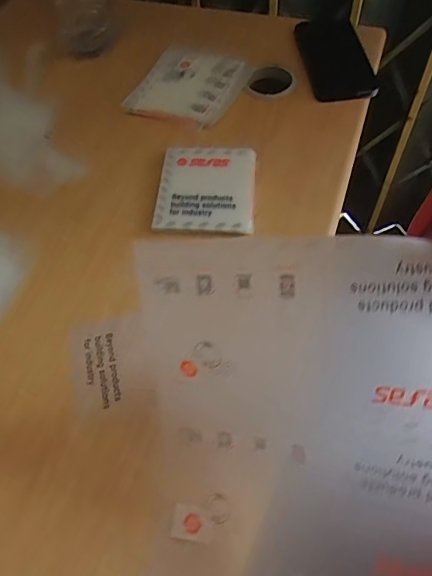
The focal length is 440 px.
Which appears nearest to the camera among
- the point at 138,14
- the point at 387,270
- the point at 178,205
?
the point at 387,270

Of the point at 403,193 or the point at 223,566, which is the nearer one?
the point at 223,566

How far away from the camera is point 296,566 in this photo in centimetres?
27.9

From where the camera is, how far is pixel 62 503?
0.32 metres

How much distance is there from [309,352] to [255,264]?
0.06 meters

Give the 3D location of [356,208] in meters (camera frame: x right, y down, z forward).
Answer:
(0.403, -0.228, 1.270)

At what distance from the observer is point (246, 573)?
0.29 m

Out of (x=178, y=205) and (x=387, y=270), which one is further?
(x=178, y=205)

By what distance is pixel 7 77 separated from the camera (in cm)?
55.9

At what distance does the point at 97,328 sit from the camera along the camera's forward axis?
0.39 m

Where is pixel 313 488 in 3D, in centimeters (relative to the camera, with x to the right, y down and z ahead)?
(6.1, 12.6, 27.8)

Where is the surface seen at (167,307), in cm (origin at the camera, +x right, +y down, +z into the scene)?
(-3.1, 1.2, 28.4)

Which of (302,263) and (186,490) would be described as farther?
(186,490)

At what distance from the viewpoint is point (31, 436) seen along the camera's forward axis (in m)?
0.35

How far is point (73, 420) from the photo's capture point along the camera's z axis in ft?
1.15

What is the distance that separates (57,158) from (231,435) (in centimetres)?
37.6

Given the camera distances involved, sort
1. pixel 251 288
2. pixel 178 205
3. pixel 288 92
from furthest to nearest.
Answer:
pixel 288 92, pixel 178 205, pixel 251 288

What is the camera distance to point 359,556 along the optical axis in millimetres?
268

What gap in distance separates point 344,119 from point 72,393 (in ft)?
1.36

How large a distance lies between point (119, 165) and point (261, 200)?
17.3 centimetres

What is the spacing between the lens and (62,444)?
343 millimetres

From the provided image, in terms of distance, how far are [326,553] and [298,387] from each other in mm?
106

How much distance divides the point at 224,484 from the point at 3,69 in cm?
57.2
